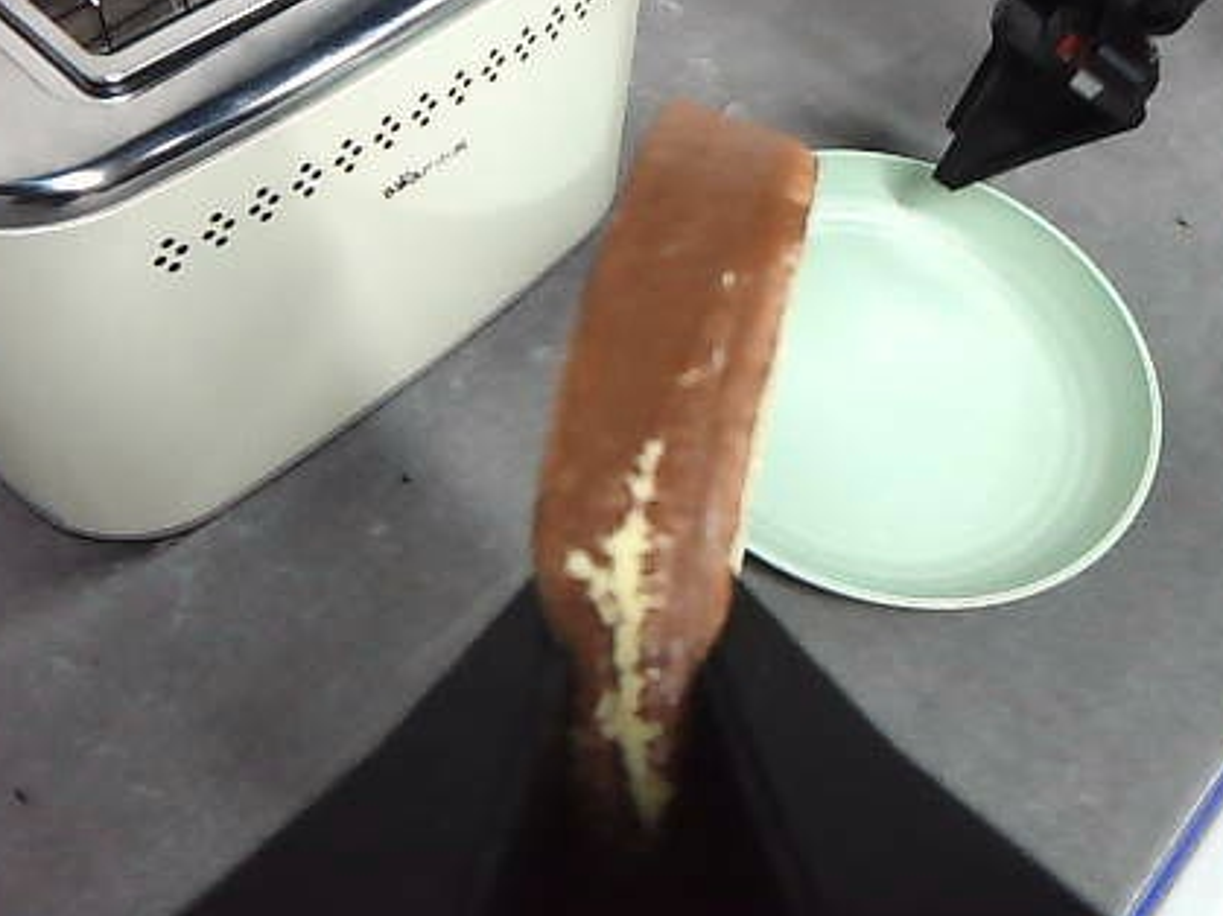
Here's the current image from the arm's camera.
[request] how big is the bread lengthwise
I need it in m.
[reply] 0.054 m
[request] The bread: how wide (m)?
[reply] 0.015 m
